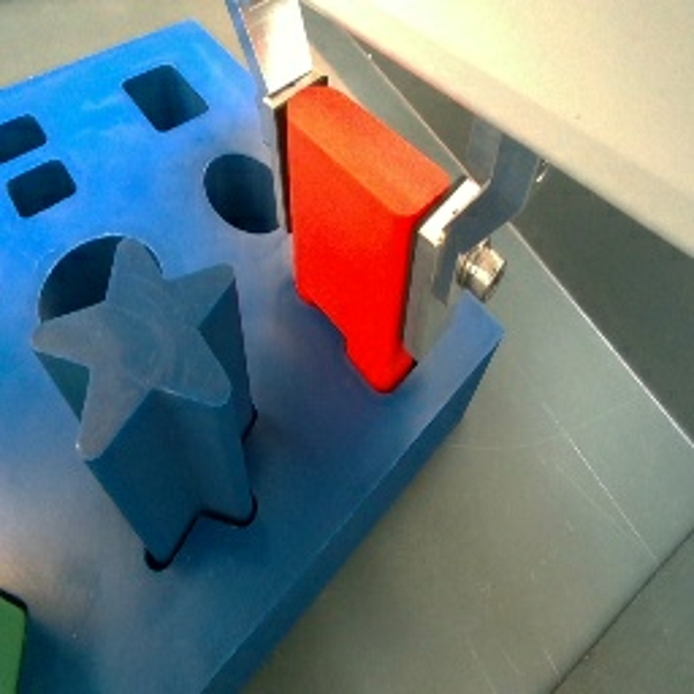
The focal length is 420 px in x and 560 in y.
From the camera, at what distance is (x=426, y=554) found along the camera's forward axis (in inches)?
6.76

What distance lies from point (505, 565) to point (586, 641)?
0.113ft

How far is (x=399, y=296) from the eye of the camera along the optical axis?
0.495ft

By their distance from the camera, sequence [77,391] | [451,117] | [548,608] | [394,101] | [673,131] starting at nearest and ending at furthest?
[673,131], [77,391], [548,608], [451,117], [394,101]

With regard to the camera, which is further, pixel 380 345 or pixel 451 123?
pixel 451 123

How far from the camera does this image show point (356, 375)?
0.193 metres

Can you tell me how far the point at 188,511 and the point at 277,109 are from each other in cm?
11.7

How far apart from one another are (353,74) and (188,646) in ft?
1.023

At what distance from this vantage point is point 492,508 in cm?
18.2

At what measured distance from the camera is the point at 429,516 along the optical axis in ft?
0.586

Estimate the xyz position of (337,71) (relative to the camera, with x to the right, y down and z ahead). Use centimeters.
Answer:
(-0.1, -16.2, 33.0)

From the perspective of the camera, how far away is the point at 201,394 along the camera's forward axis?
0.117 metres

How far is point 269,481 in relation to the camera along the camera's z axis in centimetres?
16.6

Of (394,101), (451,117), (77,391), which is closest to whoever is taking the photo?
(77,391)

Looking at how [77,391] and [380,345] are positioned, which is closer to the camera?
[77,391]

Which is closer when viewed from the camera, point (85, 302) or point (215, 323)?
point (215, 323)

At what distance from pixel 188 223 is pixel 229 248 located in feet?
0.088

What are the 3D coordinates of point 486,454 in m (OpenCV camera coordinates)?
(0.068, 0.037, 0.194)

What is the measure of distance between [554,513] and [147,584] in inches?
6.49

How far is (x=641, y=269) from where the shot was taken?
0.212m

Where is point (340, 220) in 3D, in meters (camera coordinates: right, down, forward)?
(0.000, -0.035, 0.156)

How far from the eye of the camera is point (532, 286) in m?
0.243

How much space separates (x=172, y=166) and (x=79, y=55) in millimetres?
177
